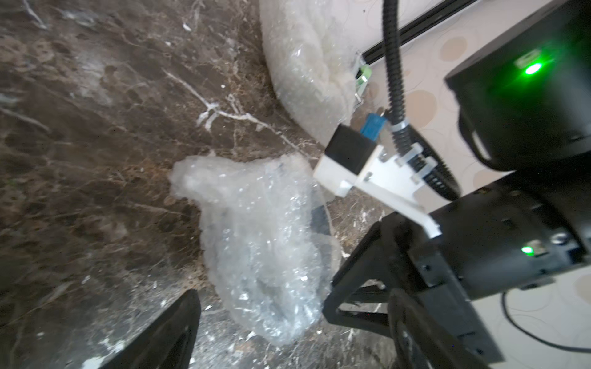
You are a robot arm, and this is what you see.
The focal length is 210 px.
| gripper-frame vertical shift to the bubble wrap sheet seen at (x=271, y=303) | Down 45 mm. |
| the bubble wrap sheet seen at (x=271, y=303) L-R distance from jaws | Left 14 mm. |
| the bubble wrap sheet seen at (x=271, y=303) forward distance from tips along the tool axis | 31 mm. |
